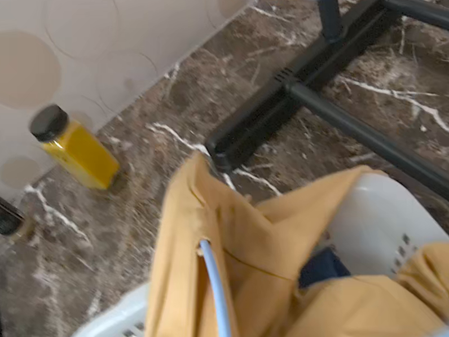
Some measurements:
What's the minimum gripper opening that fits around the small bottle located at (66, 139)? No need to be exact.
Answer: 5cm.
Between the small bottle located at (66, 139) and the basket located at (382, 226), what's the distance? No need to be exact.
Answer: 36cm.
